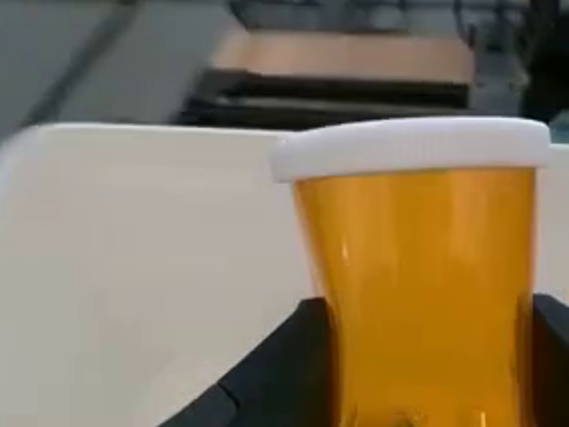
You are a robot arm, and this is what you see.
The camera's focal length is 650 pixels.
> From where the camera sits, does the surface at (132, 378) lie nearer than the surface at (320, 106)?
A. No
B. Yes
B.
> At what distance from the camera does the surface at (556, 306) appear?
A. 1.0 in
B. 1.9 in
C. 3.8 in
C.
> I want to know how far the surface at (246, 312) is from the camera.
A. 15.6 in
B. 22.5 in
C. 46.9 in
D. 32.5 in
A.
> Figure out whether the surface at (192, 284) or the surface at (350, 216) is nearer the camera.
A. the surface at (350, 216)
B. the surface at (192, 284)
A.
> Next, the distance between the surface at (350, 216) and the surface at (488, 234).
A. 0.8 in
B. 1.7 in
A.
